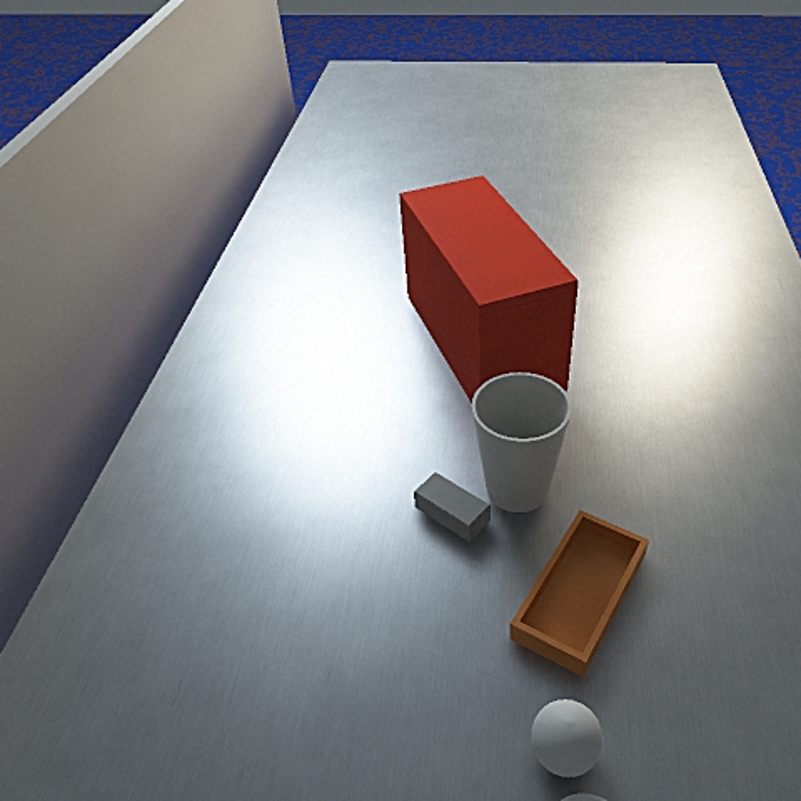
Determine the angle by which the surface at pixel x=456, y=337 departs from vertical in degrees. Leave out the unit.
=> 0
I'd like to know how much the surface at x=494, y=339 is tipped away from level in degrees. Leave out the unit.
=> 90
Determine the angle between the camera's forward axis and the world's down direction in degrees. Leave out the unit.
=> 47
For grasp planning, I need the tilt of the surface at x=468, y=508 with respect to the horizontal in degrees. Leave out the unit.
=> 0
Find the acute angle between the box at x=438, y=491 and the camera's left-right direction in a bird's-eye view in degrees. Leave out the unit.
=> 42
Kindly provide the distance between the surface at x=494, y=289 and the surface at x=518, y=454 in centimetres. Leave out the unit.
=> 17
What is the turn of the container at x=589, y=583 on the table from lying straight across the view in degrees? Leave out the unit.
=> 56
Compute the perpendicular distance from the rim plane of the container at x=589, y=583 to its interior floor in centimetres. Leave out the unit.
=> 2
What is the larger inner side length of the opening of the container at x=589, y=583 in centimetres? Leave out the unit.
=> 12
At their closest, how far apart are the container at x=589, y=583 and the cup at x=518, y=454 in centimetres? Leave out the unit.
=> 4
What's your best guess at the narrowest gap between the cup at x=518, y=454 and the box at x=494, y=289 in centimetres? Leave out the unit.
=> 6
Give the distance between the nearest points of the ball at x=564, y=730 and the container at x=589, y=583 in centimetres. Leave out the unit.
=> 4
